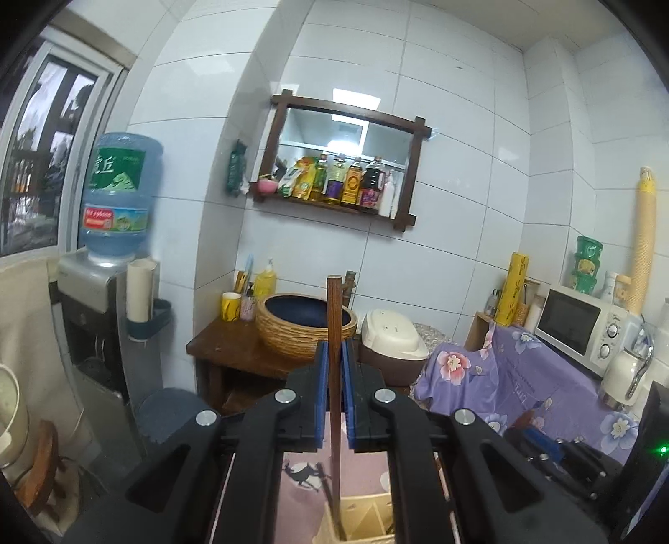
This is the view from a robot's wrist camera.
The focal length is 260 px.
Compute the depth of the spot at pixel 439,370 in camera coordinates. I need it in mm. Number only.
826

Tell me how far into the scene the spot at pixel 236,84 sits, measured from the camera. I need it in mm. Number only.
647

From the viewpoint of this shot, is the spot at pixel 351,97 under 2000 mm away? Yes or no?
Yes.

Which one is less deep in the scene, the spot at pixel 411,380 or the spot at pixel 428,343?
spot at pixel 411,380

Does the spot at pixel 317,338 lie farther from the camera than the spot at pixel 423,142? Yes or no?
No.

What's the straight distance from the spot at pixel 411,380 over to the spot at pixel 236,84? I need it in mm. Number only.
1204

